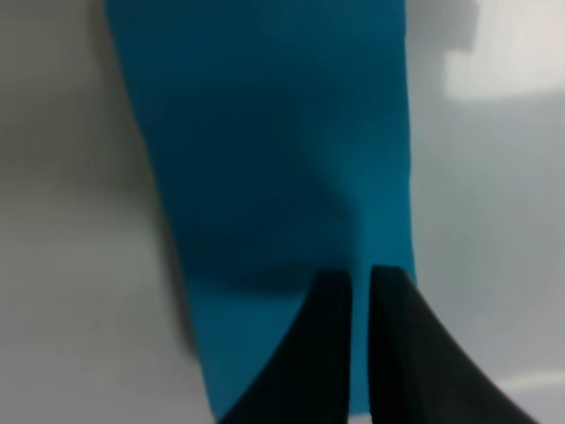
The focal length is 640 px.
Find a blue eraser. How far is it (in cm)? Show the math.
Position in the image: (265, 106)
Opposite edges: (153, 172), (410, 162)
Size in the image = √((410 - 153)² + (172 - 162)²) = 257 px
True size ≈ 5.1 cm
Depth = focal length · true size / size in the image = 640 · 5.1 / 257 = 12.7 cm
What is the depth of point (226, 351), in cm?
14.5
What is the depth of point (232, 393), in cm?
15.0
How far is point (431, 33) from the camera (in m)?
0.121
